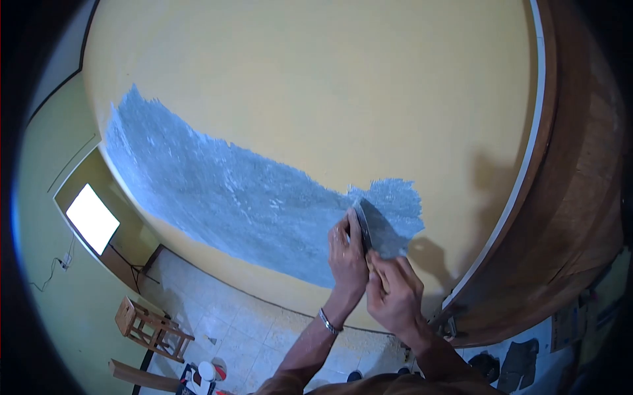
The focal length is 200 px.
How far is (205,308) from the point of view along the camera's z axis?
1718 millimetres

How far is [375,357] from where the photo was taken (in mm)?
1136

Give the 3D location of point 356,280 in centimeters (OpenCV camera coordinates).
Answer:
(4.7, 13.6, 31.9)

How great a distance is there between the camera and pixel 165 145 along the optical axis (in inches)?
19.50

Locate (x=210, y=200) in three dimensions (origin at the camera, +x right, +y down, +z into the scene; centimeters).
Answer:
(-40.7, 0.7, 61.9)

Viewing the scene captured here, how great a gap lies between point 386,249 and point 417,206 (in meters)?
0.16

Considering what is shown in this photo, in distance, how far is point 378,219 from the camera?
41.8 centimetres

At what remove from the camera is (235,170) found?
0.46m

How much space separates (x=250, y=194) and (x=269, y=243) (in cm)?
24.0

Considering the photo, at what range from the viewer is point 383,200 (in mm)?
375

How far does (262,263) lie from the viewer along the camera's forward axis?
84.1 cm

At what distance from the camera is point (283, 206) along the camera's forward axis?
490mm

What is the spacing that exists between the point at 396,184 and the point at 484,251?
0.21 meters

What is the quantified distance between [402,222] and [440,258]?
17.0cm

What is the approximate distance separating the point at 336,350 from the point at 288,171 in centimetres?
143.7

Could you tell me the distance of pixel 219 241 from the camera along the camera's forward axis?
2.789 feet

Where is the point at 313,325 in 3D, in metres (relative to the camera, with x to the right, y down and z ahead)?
(-0.027, 0.238, 0.327)

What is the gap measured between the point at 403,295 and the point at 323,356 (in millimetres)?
234
